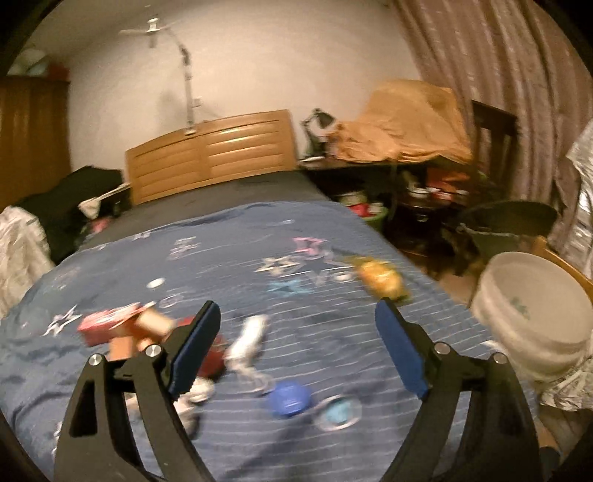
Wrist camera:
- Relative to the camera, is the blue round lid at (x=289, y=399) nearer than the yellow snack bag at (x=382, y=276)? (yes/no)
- yes
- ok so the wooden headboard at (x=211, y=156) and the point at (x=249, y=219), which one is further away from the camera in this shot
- the wooden headboard at (x=211, y=156)
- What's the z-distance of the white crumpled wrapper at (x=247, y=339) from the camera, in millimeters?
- ~269 mm
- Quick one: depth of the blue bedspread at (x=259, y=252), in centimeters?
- ~52.7 cm
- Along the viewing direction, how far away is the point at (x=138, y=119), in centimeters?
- ~142.7 cm
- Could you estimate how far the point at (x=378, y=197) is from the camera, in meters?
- ~1.361 m
